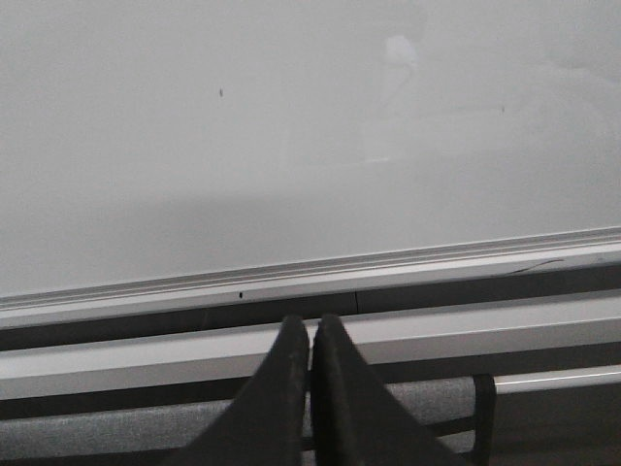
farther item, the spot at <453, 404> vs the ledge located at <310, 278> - The spot at <453, 404>.
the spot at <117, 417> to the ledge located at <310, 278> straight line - 158mm.
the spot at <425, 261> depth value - 222mm.
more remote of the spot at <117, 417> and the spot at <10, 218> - The spot at <117, 417>.
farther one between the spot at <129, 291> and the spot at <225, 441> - The spot at <129, 291>.
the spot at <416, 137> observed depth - 212mm.
